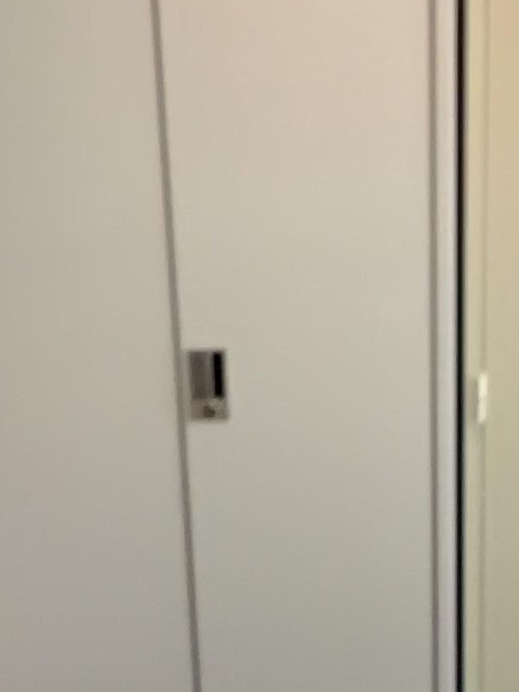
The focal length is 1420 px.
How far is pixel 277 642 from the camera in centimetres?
269

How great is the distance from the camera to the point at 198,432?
2.62 m

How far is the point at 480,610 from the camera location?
2.66 meters

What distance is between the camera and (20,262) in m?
2.61

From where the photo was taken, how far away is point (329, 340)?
2559mm

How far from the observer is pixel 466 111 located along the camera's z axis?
8.11 ft

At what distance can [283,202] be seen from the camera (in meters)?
2.52

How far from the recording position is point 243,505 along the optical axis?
8.67 ft

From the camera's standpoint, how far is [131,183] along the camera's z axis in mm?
2548
